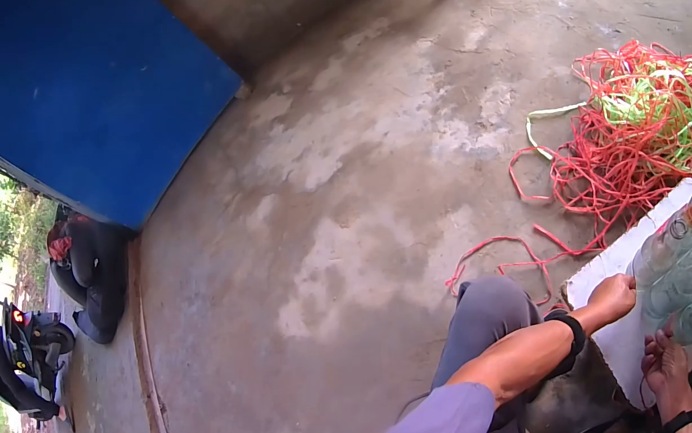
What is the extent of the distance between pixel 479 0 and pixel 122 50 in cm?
177.4

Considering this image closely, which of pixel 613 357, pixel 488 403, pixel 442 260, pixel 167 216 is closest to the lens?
pixel 488 403

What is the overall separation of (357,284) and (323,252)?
0.176 meters

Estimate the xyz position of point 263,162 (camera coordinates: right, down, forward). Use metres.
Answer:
(-0.367, -0.236, 1.498)

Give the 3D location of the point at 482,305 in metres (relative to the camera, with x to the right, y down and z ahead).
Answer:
(0.174, 0.117, 0.415)

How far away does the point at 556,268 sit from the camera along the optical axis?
0.774 metres

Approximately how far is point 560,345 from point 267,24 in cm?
203.3

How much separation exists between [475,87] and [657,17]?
2.975ft

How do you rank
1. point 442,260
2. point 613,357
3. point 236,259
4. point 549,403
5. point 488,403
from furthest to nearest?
point 236,259 → point 442,260 → point 549,403 → point 613,357 → point 488,403

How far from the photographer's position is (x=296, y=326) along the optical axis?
3.639 feet

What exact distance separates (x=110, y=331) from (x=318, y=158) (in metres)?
1.588

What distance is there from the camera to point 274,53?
1.877m

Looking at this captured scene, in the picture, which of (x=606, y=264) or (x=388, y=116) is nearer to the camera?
(x=606, y=264)

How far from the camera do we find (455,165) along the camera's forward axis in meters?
1.037

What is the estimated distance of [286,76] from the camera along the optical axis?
5.602 ft

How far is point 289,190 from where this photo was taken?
4.459ft

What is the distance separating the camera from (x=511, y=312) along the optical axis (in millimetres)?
402

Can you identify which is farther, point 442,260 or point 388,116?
point 388,116

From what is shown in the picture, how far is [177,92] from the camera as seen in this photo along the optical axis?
1.577 meters

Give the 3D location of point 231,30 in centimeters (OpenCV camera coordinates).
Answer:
(-69.2, -105.6, 173.4)

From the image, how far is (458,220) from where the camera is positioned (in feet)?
3.179

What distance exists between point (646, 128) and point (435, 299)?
0.775 m

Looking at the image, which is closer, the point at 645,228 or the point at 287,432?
the point at 645,228
